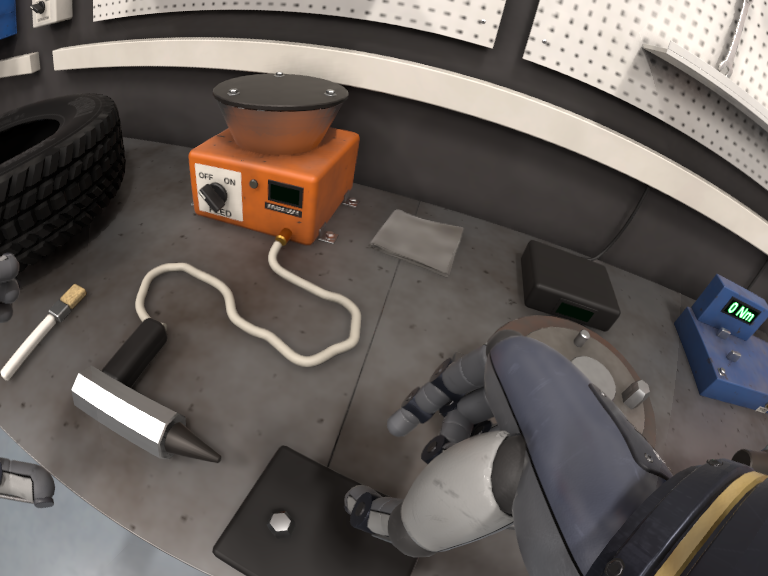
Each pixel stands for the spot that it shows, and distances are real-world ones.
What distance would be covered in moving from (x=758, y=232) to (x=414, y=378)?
0.790m

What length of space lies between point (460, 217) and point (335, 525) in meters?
0.584

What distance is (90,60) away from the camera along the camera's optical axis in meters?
0.604

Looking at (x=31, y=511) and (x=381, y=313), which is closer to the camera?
(x=381, y=313)

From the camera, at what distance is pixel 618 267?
27.95 inches

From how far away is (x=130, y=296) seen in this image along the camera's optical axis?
16.68 inches

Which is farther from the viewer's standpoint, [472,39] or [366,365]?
[472,39]

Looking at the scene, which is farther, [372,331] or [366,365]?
[372,331]

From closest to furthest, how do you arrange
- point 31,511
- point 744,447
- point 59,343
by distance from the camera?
point 59,343
point 744,447
point 31,511

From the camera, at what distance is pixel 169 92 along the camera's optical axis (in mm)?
680

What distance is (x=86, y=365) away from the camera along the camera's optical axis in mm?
337

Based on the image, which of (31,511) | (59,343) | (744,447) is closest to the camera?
(59,343)

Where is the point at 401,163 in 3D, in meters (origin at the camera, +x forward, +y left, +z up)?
(0.693, -0.033, 0.237)

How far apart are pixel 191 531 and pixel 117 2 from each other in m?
0.979

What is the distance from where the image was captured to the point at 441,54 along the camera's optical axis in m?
0.543

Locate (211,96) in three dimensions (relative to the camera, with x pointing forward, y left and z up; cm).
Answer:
(67.3, 36.6, 40.6)

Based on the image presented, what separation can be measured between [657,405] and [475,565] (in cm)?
37.4

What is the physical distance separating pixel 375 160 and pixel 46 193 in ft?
1.868

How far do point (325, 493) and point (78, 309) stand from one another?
399 millimetres

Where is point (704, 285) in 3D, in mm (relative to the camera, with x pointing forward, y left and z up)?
(666, -755, 6)

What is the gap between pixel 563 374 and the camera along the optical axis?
0.328 feet

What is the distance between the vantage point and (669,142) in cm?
51.6

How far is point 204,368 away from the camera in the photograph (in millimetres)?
377
